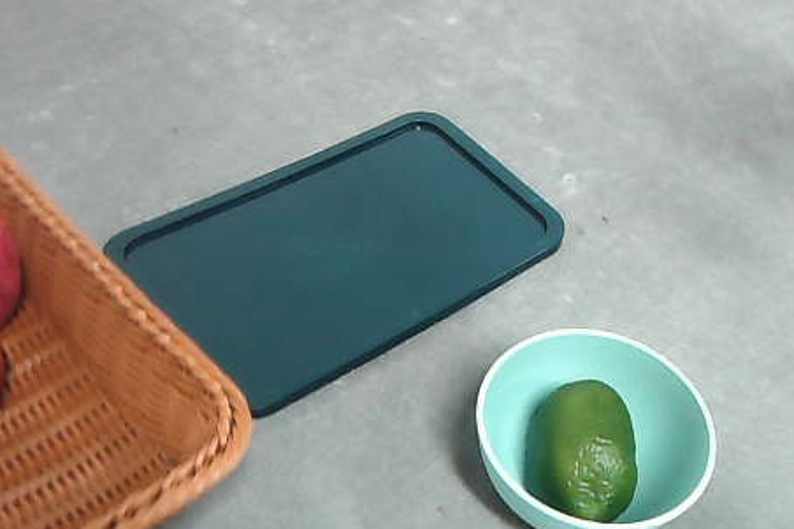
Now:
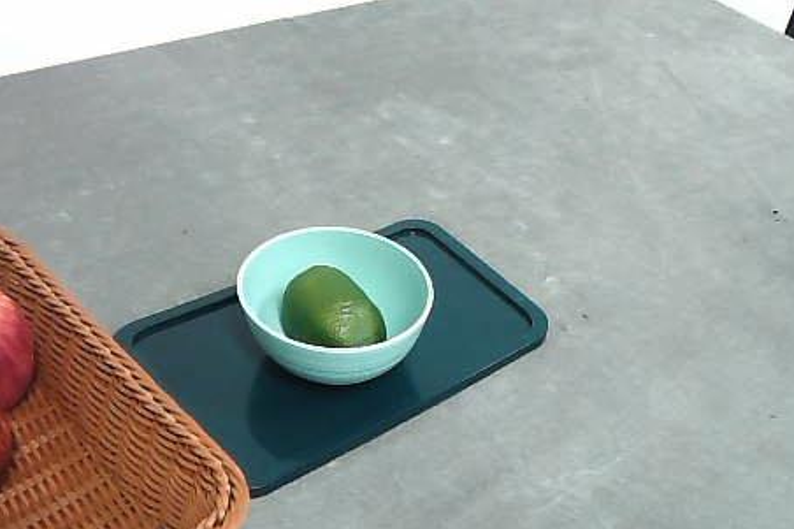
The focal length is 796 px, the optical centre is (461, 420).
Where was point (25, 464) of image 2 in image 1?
[19, 385]
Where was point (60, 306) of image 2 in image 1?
[44, 217]
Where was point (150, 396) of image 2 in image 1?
[143, 314]
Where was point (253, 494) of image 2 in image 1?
[257, 415]
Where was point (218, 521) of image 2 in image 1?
[220, 447]
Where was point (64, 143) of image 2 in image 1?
[42, 31]
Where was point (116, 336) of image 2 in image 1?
[106, 248]
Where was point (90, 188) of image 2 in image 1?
[72, 82]
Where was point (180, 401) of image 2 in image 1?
[175, 318]
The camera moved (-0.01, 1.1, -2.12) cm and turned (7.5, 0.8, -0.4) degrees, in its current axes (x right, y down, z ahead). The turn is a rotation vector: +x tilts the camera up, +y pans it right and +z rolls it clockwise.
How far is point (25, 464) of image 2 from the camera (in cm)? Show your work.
Match in image 1: (19, 385)
Lens distortion: small
Corrected for the turn = (19, 385) rotated by (-7.5, -0.8, 0.4) degrees = (3, 486)
Disparity in x = 3 - 25 = -22 px
Pixels from centre = 3 - 461 = -458 px
Depth = (focal length * move right - pixels from centre * move ahead) / disparity = (796 * (-0.01) - (-458) * (-2.12)) / (-22) = (-7.96 - 970.96) / (-22) = -978.92 / (-22) = 44.5 cm
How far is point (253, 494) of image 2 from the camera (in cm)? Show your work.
Match in image 1: (257, 415)
Lens distortion: small
Corrected for the turn = (257, 415) rotated by (-7.5, -0.8, 0.4) degrees = (243, 518)
Disparity in y = 518 - 494 = 24 px
Pixels from centre = 518 - 420 = 98 px
Depth = (focal length * move down - pixels from centre * move ahead) / disparity = (796 * 1.1 - 98 * (-2.12)) / 24 = (875.6 - (-207.76)) / 24 = 1083.36 / 24 = 45.1 cm
